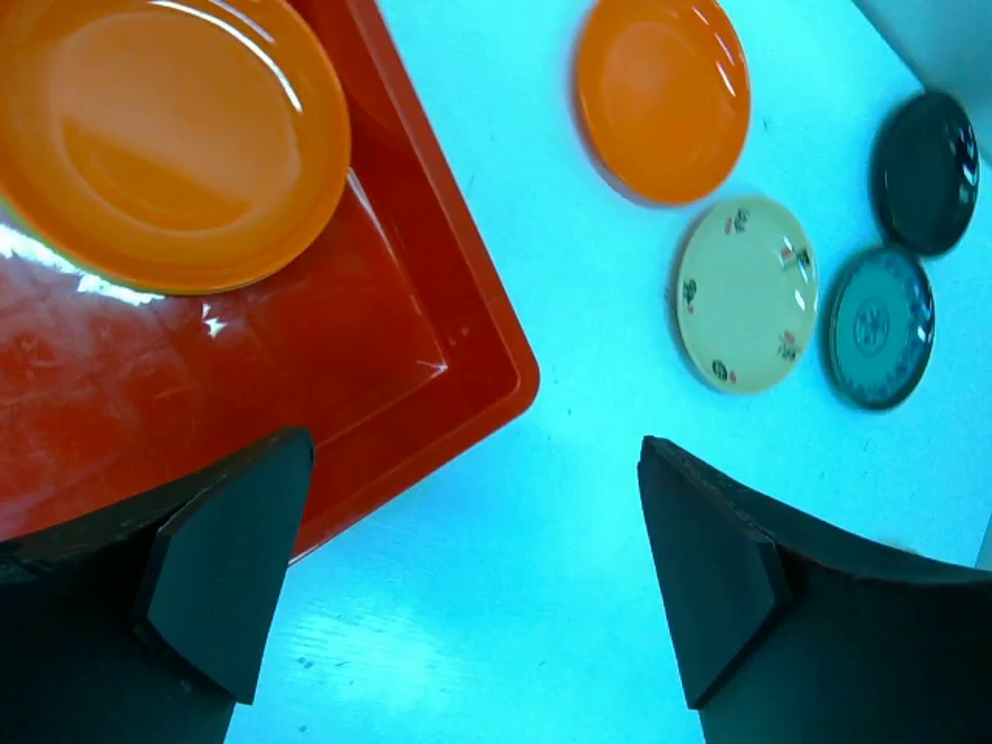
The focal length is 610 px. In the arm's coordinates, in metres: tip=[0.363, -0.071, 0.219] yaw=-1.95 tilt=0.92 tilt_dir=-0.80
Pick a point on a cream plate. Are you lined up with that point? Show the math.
Cream plate: pixel (749, 278)
Spot straight below the gripper: (307, 383)
Gap right in the image ≈ 0.336 m
Gap up in the image ≈ 0.073 m
Image right, in the arm's axes = (cos(yaw), sin(yaw)) = (cos(-1.95), sin(-1.95)) = (-0.370, -0.929)
Image up, in the arm's axes = (-sin(yaw), cos(yaw)) = (0.929, -0.370)
Move = gap right × image right + gap up × image up = 0.336 × (-0.370, -0.929) + 0.073 × (0.929, -0.370) = (-0.057, -0.339) m
Goal = tip + move = (0.363, -0.071) + (-0.057, -0.339) = (0.306, -0.410) m
Distance to move = √((-0.057)² + (-0.339)²) = 0.344 m
Lined up (within 0.02 m)? 0.344 ≥ 0.02, so no
